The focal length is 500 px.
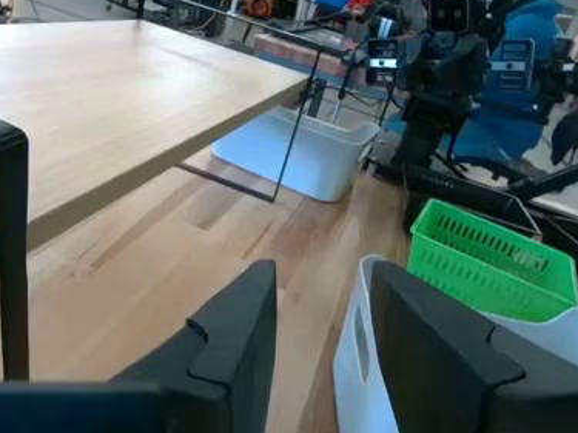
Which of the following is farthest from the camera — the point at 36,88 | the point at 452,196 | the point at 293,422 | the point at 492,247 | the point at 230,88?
the point at 452,196

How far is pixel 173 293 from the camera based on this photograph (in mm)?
385

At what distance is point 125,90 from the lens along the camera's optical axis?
0.996 ft

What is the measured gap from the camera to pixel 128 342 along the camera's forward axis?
0.329 meters

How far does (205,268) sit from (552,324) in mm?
273

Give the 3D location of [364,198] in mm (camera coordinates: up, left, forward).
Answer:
(25, -100, 661)

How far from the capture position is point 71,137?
0.737 feet

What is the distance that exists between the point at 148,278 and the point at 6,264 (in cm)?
23.9

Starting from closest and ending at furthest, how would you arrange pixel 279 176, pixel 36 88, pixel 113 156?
pixel 113 156 → pixel 36 88 → pixel 279 176

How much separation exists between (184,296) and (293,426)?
131 millimetres

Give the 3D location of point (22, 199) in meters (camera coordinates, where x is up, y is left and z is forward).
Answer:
(0.005, 0.079, 0.147)

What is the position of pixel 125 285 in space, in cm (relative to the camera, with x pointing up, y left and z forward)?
(-5.2, 12.3, 37.7)

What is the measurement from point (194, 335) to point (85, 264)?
0.347 m

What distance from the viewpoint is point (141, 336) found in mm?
336

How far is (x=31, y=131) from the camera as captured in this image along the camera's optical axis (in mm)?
217

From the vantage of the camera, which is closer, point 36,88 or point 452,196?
point 36,88

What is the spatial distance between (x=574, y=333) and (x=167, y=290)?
30.4 centimetres

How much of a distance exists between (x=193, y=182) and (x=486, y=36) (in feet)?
1.230

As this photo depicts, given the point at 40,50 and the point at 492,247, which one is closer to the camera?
the point at 40,50

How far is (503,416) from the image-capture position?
57 mm

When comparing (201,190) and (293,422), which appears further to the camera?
(201,190)

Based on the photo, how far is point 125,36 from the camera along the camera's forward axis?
1.435 feet

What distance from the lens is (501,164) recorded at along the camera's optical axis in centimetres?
71.4
